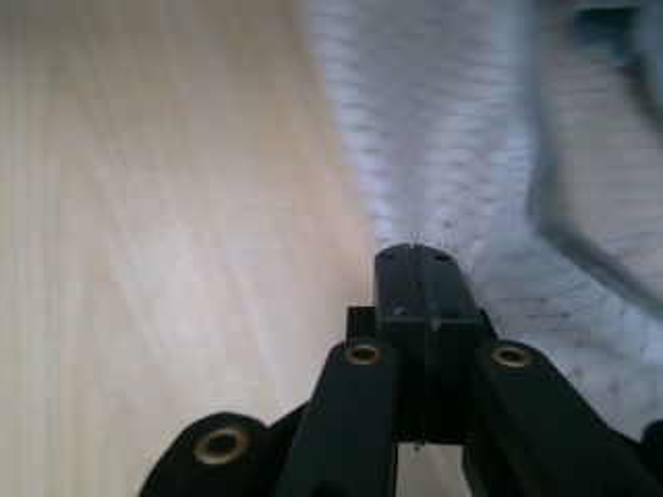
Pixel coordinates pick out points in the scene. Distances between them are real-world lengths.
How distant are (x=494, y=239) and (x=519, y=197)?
0.012m

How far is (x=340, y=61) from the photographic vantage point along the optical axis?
0.146m

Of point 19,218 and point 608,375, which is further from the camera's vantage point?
point 19,218

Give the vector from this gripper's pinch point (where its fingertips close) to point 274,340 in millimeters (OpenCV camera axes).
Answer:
(-32, 17, 4)

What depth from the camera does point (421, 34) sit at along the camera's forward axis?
14.3 centimetres

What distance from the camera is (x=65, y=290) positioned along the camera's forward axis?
0.130 meters

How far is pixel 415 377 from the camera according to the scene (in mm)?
74

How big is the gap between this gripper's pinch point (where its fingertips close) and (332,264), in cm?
2.0

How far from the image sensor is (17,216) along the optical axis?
143 millimetres

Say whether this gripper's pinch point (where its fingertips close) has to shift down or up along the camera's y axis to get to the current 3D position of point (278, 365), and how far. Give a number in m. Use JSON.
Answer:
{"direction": "down", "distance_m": 0.022}

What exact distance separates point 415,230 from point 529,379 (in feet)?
0.151

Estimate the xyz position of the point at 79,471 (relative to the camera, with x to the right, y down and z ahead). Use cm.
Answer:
(-6.0, 5.3, 11.1)

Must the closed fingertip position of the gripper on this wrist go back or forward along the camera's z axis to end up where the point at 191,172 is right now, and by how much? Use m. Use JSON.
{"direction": "forward", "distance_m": 0.027}

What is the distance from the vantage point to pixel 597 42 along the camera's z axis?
124 millimetres

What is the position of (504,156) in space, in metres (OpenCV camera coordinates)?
(0.041, -0.022, 0.104)

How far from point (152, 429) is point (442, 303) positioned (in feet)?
0.262

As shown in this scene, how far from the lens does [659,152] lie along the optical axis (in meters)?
0.102

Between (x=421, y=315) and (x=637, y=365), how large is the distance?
4.7 cm

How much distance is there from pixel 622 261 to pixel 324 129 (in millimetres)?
88

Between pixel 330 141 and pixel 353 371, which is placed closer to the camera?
pixel 353 371

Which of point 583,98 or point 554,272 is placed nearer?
point 554,272

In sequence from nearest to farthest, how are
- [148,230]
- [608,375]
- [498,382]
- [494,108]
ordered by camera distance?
[498,382]
[608,375]
[494,108]
[148,230]

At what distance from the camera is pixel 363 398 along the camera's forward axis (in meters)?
0.060

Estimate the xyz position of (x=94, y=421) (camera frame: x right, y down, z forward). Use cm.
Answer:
(-5.8, 4.3, 11.5)

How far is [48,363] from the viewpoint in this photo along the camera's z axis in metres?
0.123

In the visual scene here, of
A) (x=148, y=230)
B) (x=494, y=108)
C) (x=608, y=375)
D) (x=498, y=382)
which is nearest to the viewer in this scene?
(x=498, y=382)
